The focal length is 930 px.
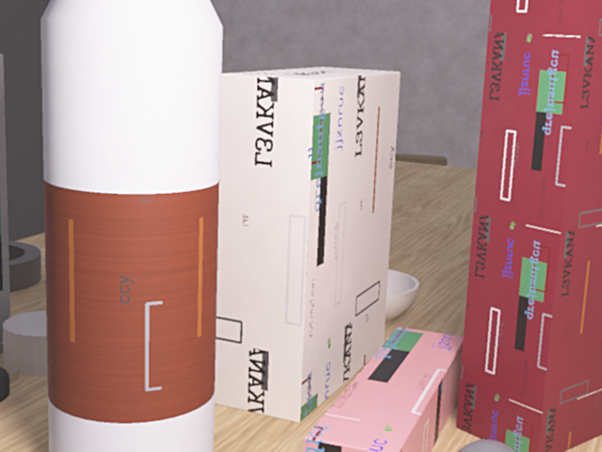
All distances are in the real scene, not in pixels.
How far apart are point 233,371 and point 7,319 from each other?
7.29 inches

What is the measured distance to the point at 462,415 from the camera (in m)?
0.559

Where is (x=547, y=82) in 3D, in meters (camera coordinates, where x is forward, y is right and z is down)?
(0.488, 0.129, -0.075)

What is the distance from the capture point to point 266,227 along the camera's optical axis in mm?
547

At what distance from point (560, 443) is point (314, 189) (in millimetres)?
202

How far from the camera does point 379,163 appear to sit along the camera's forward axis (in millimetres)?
636

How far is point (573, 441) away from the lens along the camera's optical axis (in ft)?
1.775

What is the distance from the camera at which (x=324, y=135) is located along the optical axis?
542 mm

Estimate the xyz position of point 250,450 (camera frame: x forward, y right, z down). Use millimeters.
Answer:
(525, -28, 126)

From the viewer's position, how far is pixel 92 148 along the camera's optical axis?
0.431 metres

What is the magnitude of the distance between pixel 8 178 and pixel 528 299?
189.6cm

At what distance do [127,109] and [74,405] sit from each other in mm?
150

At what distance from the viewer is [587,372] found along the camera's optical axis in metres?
0.537

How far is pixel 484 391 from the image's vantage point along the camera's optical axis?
1.782ft

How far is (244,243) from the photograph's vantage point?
1.823 feet

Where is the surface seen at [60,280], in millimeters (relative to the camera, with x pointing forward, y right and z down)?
(455, -117, 26)

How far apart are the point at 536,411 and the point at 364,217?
0.176 m
